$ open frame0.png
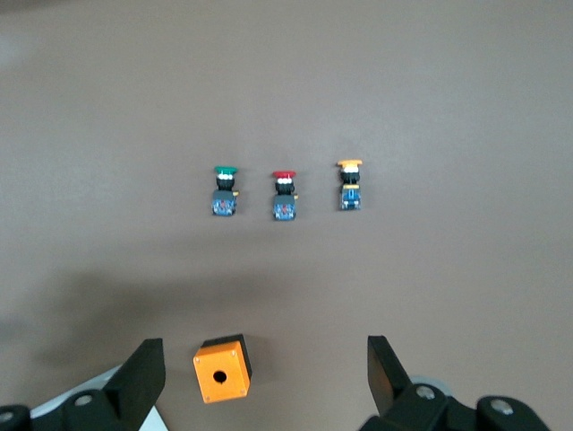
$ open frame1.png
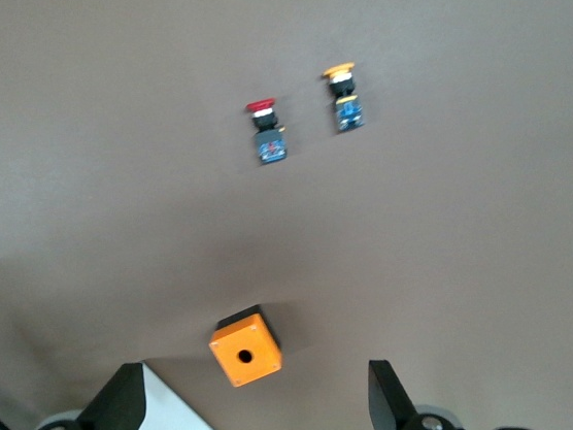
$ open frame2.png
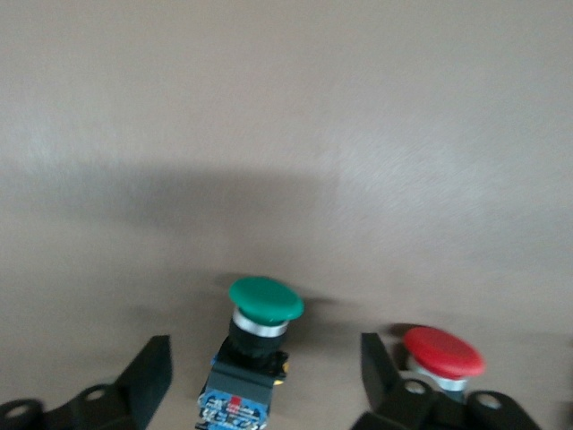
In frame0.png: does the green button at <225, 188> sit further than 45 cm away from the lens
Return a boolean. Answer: true
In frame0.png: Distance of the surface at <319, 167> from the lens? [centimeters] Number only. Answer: 57.1
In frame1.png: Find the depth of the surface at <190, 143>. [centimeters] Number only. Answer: 53.8
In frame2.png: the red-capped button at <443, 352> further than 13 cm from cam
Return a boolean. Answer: true
